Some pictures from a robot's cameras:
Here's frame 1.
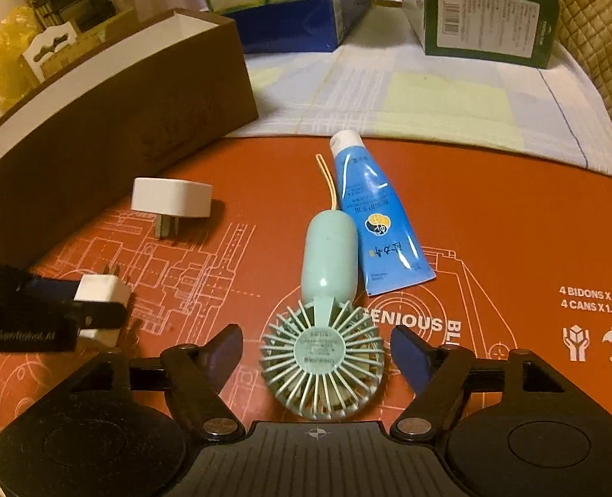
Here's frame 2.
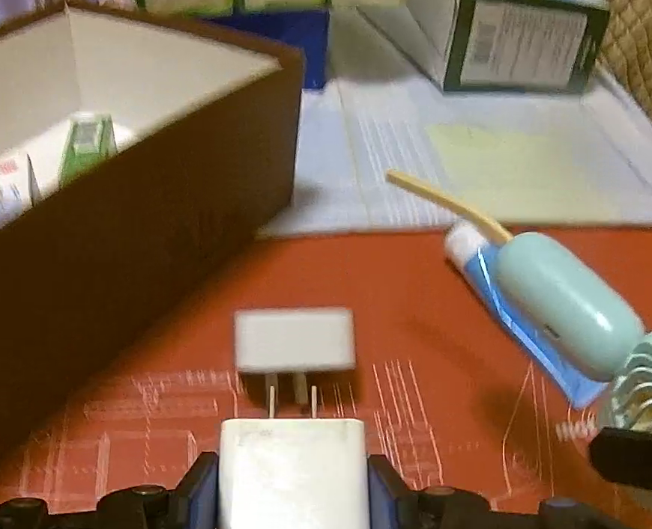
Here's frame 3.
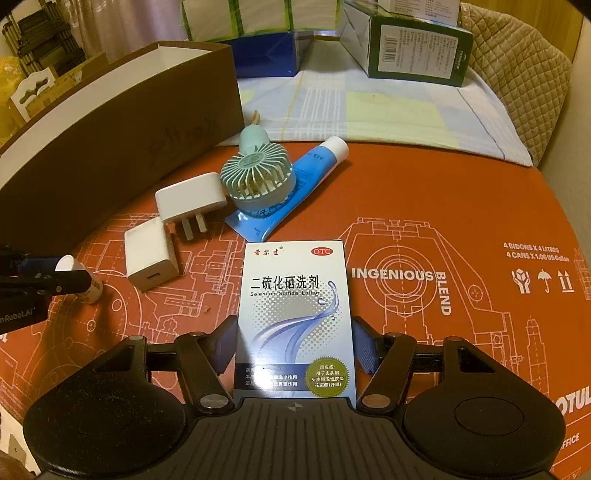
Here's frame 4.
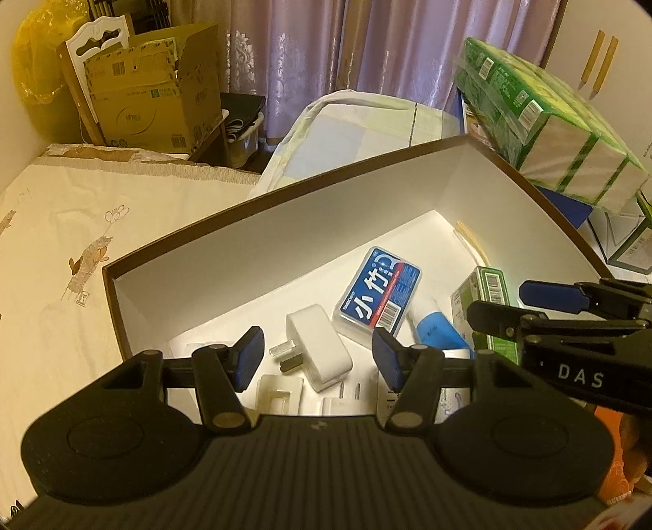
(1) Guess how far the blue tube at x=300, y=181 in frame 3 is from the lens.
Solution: Looks like 24.4 centimeters.
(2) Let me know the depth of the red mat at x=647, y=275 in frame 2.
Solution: About 39.3 centimeters from the camera.
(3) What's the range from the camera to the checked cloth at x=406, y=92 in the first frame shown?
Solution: It's roughly 32.9 centimeters from the lens.
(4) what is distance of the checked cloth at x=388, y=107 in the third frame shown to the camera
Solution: Roughly 34.0 centimeters from the viewpoint.
